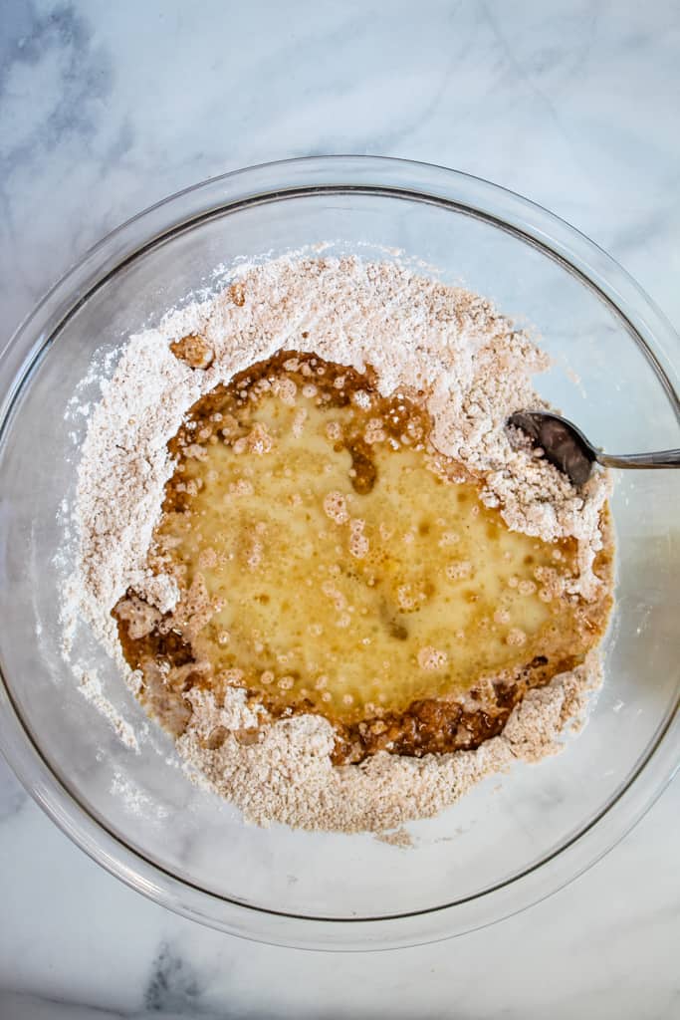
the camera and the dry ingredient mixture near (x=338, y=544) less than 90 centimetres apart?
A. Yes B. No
A. Yes

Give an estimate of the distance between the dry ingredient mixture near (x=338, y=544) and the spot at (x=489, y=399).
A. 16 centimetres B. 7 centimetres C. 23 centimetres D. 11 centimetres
B. 7 centimetres

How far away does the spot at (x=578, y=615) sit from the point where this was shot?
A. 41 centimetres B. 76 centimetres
A. 41 centimetres

